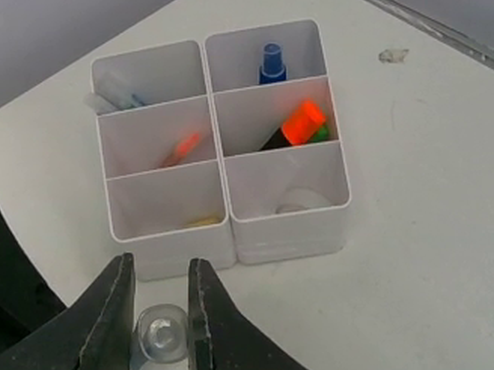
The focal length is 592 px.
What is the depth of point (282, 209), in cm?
47.9
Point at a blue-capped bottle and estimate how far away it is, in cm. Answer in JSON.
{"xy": [273, 64], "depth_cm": 46.8}
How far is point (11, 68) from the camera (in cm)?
72.3
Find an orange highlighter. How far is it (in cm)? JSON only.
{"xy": [306, 119], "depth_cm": 46.3}
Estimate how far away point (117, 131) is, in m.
0.498
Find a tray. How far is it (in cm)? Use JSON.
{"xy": [224, 234], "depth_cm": 44.8}
